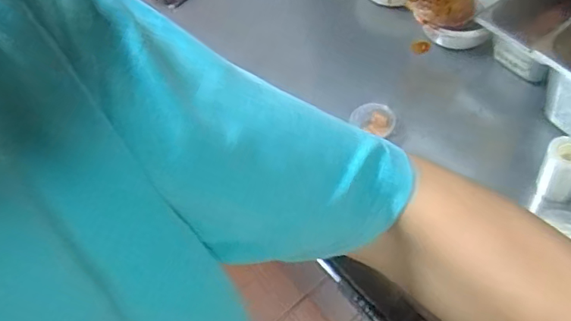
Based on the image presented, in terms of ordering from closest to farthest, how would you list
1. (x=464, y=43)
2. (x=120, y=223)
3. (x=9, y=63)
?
(x=9, y=63) → (x=120, y=223) → (x=464, y=43)

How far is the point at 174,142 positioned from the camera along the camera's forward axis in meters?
0.217

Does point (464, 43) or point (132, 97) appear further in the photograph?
point (464, 43)

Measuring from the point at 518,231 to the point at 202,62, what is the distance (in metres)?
0.177

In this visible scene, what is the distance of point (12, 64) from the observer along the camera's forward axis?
184 mm

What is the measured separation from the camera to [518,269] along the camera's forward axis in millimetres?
248

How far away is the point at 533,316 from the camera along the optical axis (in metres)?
0.243

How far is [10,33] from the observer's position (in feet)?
0.605

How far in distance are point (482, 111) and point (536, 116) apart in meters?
0.118

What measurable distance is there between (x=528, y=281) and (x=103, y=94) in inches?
8.12

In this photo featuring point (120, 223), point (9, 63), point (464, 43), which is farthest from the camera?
point (464, 43)

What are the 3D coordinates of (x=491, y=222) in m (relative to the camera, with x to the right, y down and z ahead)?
(0.108, 0.032, 0.262)

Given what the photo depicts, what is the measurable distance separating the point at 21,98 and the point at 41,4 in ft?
0.114

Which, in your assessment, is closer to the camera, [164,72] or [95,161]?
[95,161]

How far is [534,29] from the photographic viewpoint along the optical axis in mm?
921

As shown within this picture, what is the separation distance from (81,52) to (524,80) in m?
0.813

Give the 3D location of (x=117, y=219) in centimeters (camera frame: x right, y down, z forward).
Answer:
(-6.0, 2.0, 20.9)

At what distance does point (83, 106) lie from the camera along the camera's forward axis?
20.0 centimetres

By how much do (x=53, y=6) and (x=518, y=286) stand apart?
9.18 inches

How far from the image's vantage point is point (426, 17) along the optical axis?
33.77 inches

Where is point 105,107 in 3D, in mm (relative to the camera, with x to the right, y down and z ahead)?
(-65, -21, 205)

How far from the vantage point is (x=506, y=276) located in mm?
249
